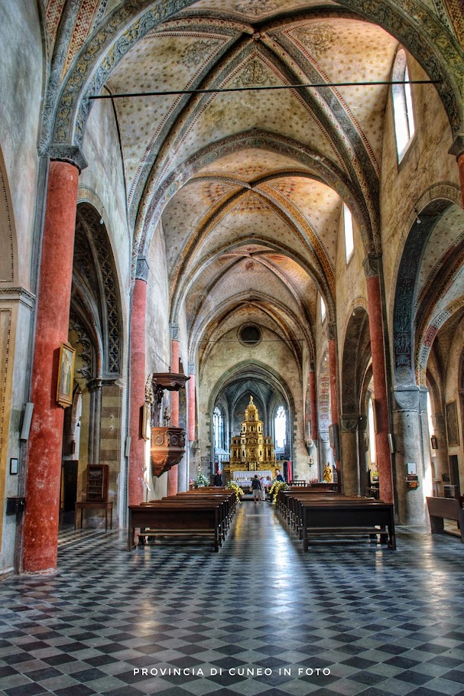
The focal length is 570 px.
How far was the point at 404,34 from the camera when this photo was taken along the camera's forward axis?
395 inches

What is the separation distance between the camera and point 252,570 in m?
8.11

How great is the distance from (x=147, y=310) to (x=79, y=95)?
9.01 metres

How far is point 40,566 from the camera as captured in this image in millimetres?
7844

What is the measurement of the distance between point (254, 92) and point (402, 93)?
3946 millimetres

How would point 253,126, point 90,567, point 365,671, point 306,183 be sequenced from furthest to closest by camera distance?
1. point 306,183
2. point 253,126
3. point 90,567
4. point 365,671

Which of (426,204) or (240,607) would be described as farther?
(426,204)

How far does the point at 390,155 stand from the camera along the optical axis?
14758 mm

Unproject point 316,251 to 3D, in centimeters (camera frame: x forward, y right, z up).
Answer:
(2242, 332, 382)

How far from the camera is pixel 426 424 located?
1573cm

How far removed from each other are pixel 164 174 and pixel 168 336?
8.72 meters

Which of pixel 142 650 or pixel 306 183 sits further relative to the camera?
pixel 306 183

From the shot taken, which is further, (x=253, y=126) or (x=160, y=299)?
(x=160, y=299)

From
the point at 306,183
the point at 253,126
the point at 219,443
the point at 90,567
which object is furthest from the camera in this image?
the point at 219,443

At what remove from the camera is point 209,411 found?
3803 cm

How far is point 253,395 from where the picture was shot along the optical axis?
52312mm

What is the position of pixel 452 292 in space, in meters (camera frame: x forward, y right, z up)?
(15.62, 6.07, 1.52)

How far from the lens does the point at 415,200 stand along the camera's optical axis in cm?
1288

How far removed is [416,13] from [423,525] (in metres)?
11.1

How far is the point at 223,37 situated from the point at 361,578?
39.4 feet

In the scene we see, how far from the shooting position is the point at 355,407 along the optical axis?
21.2 m

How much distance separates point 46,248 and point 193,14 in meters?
7.01

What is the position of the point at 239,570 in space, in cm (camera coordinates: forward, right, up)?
(820, 11, -320)
